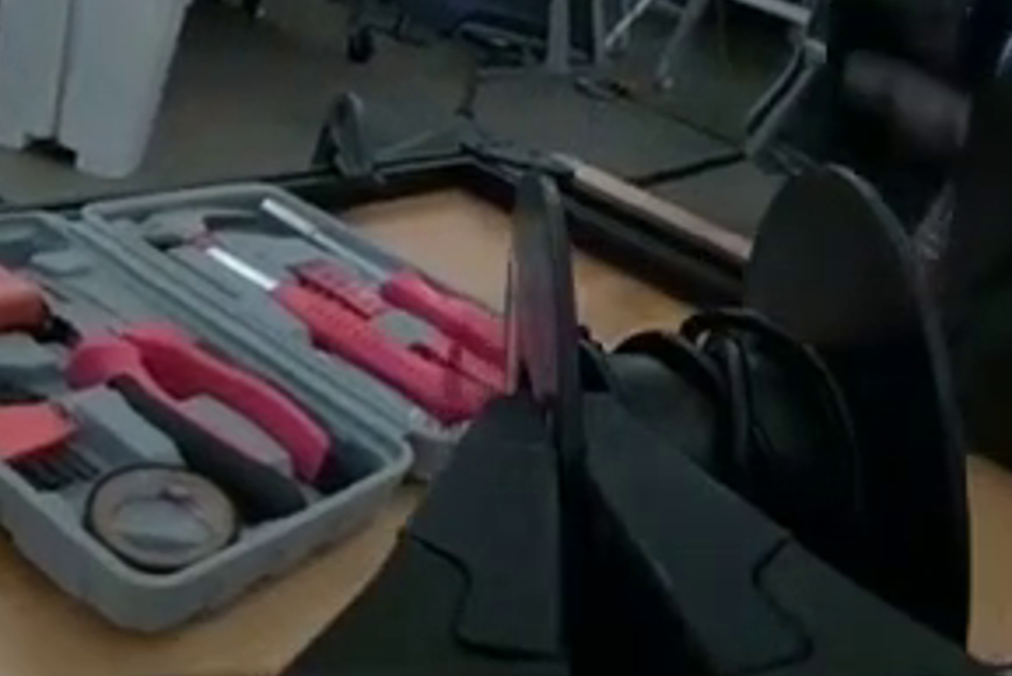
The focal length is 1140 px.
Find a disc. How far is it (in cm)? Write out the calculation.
Position in the image: (162, 513)
Edges: (85, 520), (236, 520)
Size in the image = 236 - 85 = 151 px
Actual size ≈ 4.1 cm
Depth = focal length × actual size / size in the image = 1140 × 4.1 / 151 = 31.0 cm
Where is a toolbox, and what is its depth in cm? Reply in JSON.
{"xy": [169, 373], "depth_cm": 39.0}
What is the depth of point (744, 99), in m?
4.789
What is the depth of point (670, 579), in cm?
7.1
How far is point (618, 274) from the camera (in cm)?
68.1
